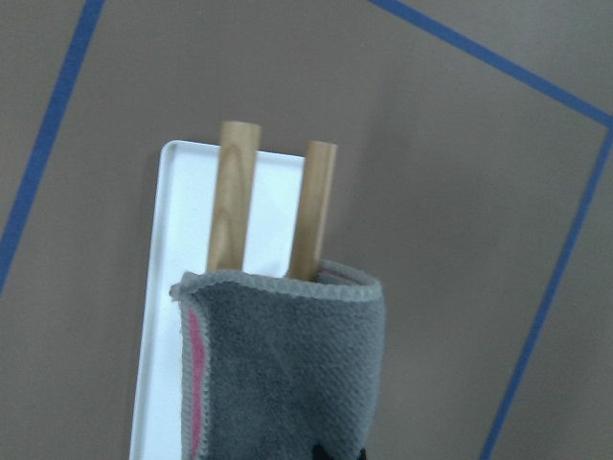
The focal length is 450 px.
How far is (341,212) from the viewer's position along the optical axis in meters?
0.302

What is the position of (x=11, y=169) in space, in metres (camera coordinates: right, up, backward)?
(-0.172, 0.037, -0.258)

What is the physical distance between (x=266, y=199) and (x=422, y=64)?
0.140 metres

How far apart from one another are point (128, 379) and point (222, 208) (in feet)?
0.648

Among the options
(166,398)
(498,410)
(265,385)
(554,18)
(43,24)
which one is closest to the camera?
(265,385)

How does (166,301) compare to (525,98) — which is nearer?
(166,301)

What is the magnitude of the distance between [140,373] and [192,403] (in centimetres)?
16.1

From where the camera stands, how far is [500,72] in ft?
1.032

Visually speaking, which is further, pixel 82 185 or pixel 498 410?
pixel 498 410

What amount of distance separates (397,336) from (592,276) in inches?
6.68

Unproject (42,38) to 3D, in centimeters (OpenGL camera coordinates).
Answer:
(-15.1, 11.1, -25.4)

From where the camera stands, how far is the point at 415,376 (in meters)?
0.328

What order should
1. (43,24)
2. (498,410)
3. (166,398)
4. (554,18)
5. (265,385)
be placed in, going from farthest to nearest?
(498,410) → (554,18) → (166,398) → (43,24) → (265,385)

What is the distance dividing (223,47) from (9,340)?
22.1 cm

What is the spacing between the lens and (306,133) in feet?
0.955

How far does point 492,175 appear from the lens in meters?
0.323

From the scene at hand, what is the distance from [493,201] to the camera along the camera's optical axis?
326 millimetres

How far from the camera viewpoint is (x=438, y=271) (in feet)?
1.058

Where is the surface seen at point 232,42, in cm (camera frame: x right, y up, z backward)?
(-4.6, 11.7, -27.5)

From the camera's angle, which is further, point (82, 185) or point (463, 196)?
point (463, 196)

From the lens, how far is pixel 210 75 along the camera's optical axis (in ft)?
0.901

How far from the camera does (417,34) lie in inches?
11.75

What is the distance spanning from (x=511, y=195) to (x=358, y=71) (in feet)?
0.476
